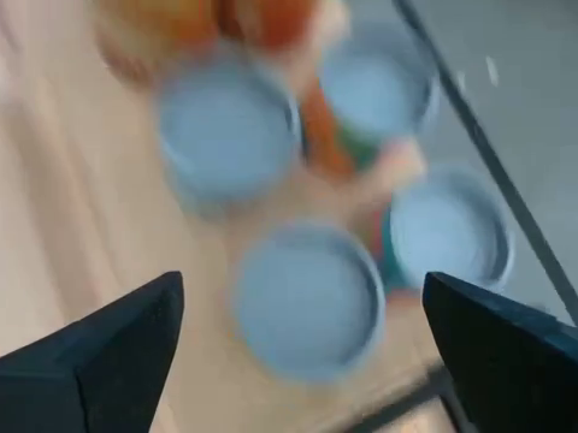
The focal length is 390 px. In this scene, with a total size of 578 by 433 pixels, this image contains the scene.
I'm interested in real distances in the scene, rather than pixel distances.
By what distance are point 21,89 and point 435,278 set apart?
394 mm

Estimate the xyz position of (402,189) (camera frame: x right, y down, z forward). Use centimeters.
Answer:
(5.1, -1.2, 17.7)

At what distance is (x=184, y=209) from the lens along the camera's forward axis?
0.21 m

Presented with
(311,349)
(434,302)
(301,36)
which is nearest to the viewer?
(434,302)

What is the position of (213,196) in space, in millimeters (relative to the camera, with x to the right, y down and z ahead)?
(-35, -9, 180)

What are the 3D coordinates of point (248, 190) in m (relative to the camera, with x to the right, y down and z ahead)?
(-0.017, -0.011, 0.165)

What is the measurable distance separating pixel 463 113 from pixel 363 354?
144.5cm

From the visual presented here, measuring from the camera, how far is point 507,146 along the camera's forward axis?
55.29 inches

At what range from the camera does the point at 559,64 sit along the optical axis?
1.57 metres

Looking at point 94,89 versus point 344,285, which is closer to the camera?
point 344,285

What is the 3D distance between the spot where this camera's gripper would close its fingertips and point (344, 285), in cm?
6.1

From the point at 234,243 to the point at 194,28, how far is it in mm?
117

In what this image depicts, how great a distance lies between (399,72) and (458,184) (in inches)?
2.49

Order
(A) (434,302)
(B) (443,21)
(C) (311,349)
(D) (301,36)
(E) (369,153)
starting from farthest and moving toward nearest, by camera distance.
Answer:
(B) (443,21) → (D) (301,36) → (E) (369,153) → (C) (311,349) → (A) (434,302)

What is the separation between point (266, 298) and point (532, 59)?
1.80 meters

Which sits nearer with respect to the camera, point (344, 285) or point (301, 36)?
point (344, 285)

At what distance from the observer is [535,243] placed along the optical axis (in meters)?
1.34

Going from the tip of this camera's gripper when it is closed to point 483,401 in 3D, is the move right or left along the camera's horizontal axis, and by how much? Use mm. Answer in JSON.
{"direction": "right", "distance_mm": 35}

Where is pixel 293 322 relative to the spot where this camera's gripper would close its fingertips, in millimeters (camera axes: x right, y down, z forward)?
(-5, 24, 48)

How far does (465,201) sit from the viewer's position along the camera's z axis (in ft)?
0.60

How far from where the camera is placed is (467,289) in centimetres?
9.3

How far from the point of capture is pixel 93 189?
0.652 ft

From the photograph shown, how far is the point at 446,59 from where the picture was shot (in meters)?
1.44

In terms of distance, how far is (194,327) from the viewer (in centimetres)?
19.5

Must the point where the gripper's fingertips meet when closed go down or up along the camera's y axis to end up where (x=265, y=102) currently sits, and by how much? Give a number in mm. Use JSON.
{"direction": "up", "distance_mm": 70}

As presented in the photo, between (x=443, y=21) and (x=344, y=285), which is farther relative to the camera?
(x=443, y=21)

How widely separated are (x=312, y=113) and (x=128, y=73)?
0.11 m
